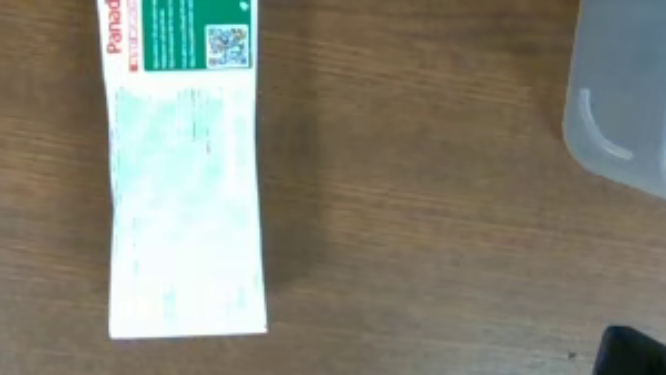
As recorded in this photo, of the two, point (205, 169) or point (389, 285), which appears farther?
point (389, 285)

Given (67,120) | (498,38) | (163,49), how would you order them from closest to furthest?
(163,49) < (67,120) < (498,38)

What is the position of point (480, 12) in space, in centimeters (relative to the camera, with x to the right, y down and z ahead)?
(5.2, -6.3, 26.1)

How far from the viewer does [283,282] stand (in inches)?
10.44

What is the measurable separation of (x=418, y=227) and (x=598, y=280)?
0.237ft

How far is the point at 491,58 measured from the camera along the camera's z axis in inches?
10.43

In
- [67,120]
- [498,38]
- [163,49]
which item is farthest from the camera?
[498,38]

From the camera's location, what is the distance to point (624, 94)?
252 mm

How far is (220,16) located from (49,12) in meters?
0.065

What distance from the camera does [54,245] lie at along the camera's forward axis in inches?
9.78

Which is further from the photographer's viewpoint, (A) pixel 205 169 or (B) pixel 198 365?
(B) pixel 198 365

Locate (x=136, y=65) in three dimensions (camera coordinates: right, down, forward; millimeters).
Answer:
(-60, -37, 214)

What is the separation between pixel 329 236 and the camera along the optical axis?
26.5 cm

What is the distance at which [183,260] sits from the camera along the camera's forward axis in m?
0.225

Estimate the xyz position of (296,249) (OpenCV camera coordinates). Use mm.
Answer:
(-14, 22, 264)

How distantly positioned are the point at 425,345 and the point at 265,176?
8.7cm

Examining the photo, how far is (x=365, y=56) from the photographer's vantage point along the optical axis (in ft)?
0.842

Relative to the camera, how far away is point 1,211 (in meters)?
0.243

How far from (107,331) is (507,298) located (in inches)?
5.78

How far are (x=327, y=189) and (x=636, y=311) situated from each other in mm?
127

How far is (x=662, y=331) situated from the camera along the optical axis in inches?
11.58

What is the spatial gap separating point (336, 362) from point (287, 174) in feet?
0.238

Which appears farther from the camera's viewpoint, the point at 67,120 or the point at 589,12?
the point at 589,12
